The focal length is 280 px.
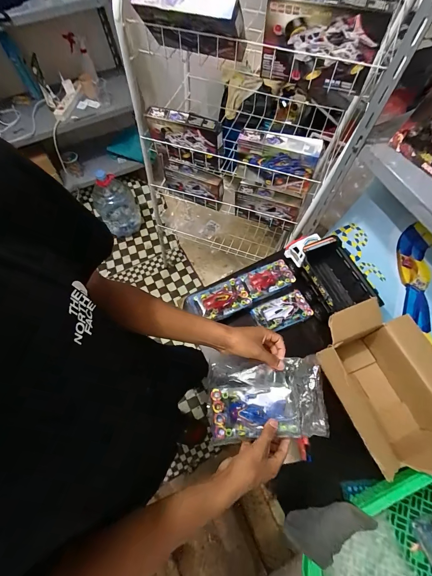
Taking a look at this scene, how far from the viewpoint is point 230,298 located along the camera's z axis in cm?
84.2

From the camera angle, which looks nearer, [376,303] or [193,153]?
[376,303]

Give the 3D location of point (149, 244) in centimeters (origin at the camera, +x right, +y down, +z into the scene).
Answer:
(-46.1, -30.0, 191.1)

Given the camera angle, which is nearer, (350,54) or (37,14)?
(350,54)

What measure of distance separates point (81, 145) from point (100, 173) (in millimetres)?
501

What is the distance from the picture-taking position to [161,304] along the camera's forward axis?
516 millimetres

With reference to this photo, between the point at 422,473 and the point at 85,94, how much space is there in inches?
83.14

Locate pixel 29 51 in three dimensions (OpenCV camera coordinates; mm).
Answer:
(-924, -1172, 1374)

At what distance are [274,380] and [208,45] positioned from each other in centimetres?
78.5

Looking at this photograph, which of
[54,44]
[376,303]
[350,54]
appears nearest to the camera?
[350,54]

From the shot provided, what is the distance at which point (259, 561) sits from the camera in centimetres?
119.7

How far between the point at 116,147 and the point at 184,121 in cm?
125.7

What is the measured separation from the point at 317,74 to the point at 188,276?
4.238 feet

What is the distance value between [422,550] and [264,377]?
57.5cm

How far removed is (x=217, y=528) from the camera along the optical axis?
1267mm

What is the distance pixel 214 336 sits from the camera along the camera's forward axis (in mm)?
519

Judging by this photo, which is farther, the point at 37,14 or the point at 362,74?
the point at 37,14

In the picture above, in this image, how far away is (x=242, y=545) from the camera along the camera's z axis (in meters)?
1.225

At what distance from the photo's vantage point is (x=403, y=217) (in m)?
0.784

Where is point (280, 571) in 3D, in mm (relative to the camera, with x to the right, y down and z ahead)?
(275, 1206, 1192)

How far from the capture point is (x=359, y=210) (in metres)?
0.865

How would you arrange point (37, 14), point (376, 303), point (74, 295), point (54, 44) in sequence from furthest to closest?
point (54, 44) > point (37, 14) > point (376, 303) > point (74, 295)

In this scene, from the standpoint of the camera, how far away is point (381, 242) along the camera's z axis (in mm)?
856
